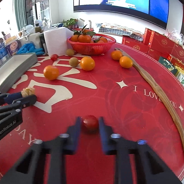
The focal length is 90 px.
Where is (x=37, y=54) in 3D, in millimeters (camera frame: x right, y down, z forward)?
(-218, -155, 280)

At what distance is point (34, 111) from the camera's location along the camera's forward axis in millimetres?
134

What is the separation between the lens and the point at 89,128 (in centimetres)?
10.9

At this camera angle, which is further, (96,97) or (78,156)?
(96,97)

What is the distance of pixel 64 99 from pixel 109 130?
99 millimetres

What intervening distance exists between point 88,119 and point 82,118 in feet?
0.060

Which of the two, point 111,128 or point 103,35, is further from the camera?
point 103,35

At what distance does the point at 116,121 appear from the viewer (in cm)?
12.8

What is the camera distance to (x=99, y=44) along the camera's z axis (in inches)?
8.58

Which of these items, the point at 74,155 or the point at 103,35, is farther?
the point at 103,35

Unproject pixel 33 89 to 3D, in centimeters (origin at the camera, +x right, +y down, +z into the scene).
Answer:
(-11.4, -0.6, 14.5)

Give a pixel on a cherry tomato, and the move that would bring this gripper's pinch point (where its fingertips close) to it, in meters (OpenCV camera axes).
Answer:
(90, 123), offset (0.000, -0.003, -0.018)

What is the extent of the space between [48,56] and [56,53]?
0.046m

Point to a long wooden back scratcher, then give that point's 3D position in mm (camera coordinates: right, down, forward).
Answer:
[164,99], at (166, 13, 149)

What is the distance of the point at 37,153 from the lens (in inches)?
1.79

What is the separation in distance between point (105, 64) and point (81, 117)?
16.7cm

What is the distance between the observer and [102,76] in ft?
0.653

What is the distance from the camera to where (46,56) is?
0.278 m

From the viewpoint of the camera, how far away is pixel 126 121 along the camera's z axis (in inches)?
5.04
